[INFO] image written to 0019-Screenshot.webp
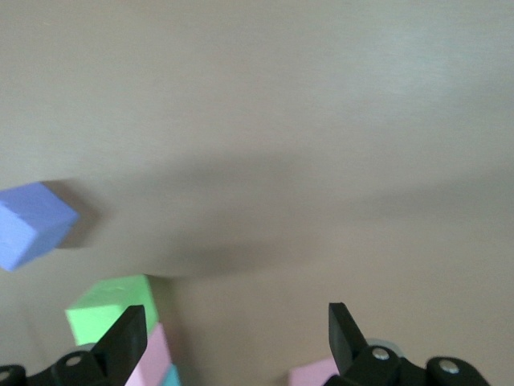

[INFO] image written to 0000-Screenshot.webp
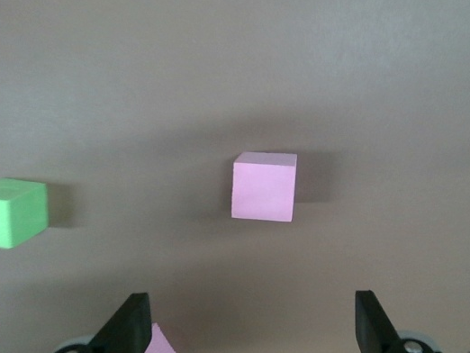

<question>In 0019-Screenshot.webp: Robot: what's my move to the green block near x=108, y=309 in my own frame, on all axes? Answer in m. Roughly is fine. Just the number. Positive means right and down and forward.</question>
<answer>[-0.13, +0.06, +0.12]</answer>
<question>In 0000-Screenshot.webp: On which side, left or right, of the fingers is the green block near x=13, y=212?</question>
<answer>left</answer>
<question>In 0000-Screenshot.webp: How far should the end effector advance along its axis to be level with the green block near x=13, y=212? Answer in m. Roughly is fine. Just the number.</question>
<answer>0.23</answer>
